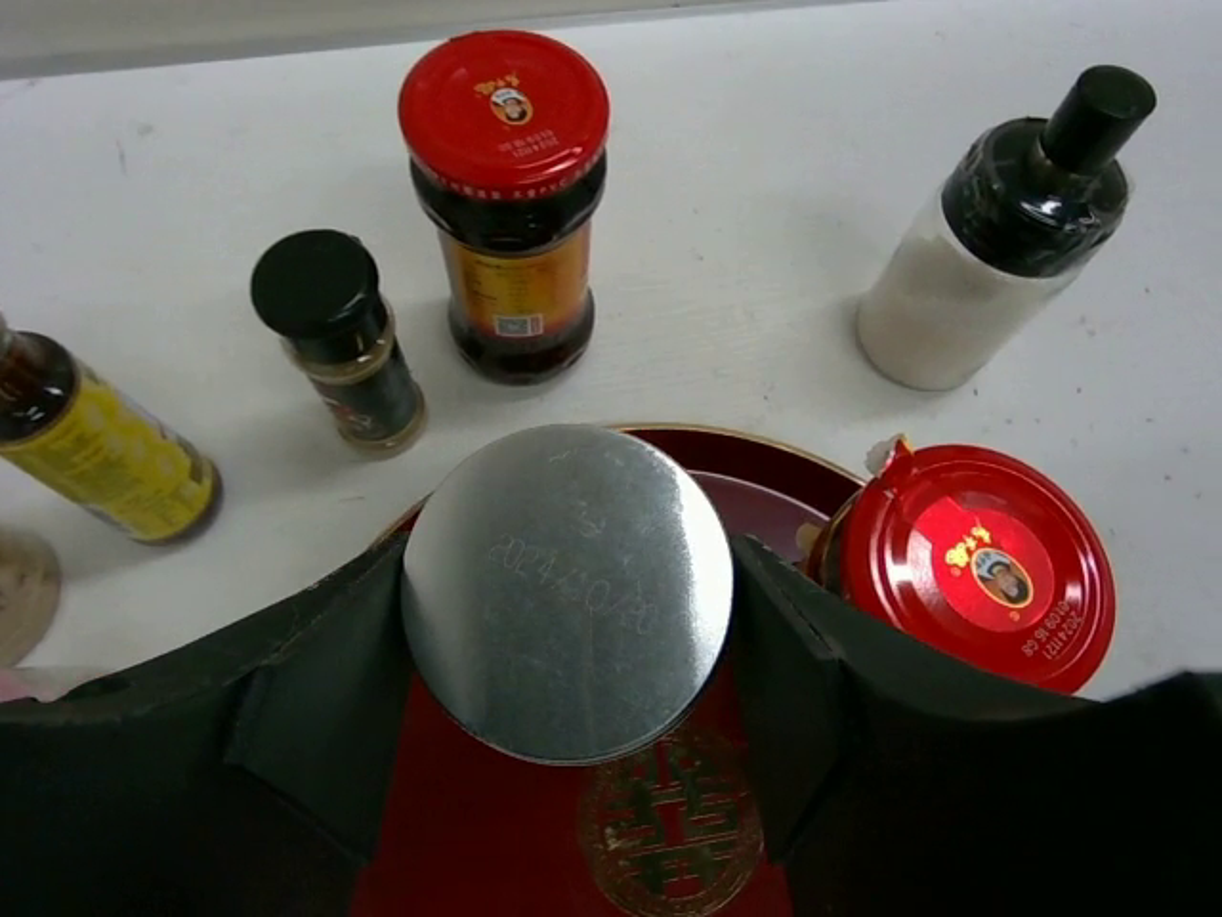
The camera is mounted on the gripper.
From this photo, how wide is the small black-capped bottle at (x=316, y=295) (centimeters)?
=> Best guess: 3.7 cm.
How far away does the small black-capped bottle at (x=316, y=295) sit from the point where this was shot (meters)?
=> It's roughly 0.236 m from the lens.
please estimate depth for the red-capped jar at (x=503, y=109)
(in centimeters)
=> It's about 22.8 cm away.
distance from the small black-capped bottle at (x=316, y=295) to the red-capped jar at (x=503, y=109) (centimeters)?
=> Looks like 8.2 cm.
